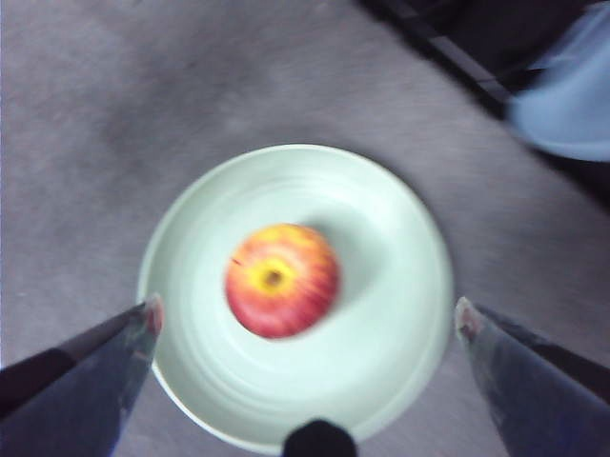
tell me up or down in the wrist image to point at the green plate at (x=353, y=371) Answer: down
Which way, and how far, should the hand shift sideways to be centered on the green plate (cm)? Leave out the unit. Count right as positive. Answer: +2.7
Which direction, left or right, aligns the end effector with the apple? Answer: left
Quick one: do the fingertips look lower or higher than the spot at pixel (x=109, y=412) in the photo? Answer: higher
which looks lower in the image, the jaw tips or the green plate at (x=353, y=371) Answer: the green plate at (x=353, y=371)
